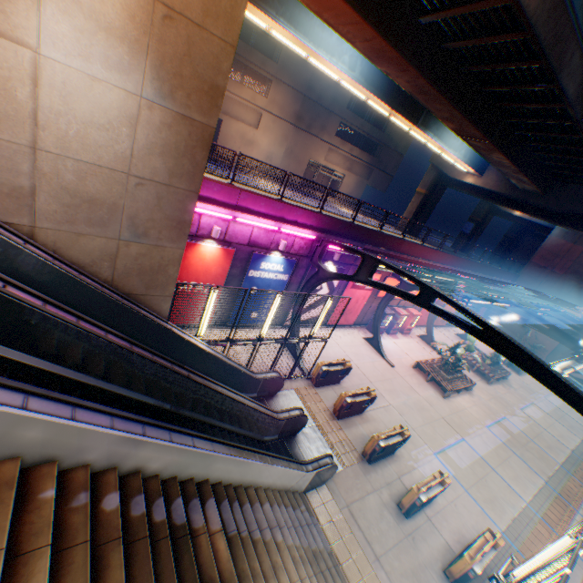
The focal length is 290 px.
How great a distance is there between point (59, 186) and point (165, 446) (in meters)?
5.32

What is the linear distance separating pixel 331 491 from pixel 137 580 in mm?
7823

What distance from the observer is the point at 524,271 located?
1273 inches

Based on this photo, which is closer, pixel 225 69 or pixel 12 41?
pixel 12 41

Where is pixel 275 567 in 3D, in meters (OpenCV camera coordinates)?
(-0.32, 5.61, 5.92)

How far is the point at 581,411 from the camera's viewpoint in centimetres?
686

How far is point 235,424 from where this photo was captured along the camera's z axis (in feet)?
29.4

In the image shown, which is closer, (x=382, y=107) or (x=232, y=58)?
(x=232, y=58)

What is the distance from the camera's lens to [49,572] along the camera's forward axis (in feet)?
9.62

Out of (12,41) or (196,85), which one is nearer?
(12,41)

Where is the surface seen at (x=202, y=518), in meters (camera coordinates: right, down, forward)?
(-1.55, 3.97, 5.09)

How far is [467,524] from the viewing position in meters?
10.9

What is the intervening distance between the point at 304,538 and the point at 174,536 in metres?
4.46

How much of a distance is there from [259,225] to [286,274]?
3.44m

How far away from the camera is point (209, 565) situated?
15.1ft

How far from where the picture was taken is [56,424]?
3436 millimetres

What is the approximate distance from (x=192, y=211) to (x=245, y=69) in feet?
91.0

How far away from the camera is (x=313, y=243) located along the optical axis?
1538 centimetres

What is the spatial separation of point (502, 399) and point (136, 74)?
26.5 meters

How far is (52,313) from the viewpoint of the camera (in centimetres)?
462

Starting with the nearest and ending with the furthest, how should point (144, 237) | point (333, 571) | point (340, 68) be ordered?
point (144, 237), point (333, 571), point (340, 68)

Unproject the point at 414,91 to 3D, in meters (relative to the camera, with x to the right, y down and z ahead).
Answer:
(5.93, -9.61, 14.01)

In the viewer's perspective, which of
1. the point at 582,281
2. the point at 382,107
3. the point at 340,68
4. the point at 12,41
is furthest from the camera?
the point at 582,281
